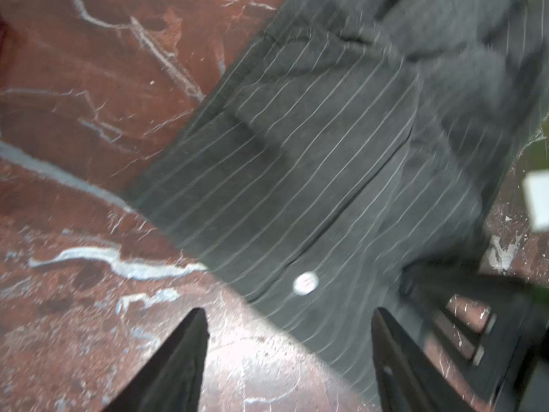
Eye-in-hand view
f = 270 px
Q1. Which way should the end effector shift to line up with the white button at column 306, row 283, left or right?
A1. right

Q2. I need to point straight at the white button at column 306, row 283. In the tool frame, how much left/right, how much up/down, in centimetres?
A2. 1 cm right / 6 cm down

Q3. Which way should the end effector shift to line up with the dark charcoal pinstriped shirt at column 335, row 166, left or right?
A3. right

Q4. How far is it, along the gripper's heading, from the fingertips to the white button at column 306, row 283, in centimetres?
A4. approximately 7 cm

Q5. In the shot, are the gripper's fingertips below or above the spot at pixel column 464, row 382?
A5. above

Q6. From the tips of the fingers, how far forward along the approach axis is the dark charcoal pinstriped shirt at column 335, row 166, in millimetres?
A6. approximately 106 mm

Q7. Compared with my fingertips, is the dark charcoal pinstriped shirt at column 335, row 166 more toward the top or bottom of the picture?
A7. top

